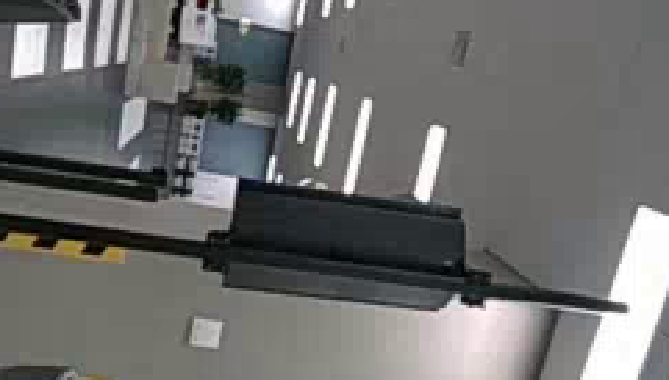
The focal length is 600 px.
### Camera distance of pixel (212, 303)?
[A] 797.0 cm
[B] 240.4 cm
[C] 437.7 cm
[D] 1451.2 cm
B

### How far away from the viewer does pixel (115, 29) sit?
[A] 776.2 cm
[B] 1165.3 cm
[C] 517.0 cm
C

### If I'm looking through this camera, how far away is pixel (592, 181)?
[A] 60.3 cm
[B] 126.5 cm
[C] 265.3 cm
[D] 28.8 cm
C

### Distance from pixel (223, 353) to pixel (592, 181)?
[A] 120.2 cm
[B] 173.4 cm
B

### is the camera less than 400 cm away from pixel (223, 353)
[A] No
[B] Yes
B

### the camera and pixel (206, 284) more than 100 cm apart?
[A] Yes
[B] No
A

